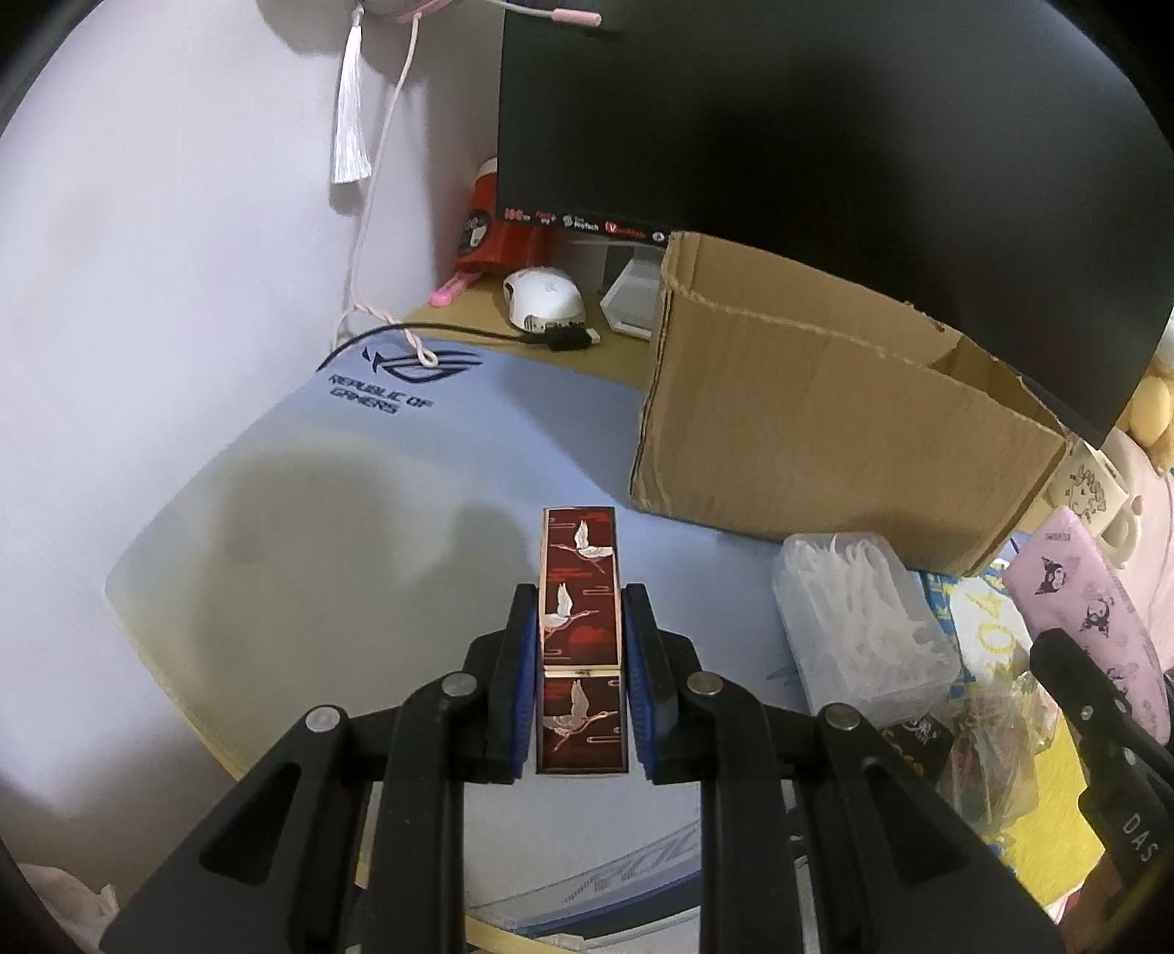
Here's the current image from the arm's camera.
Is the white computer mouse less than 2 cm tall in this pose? no
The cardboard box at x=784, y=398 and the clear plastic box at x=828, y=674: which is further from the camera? cardboard box
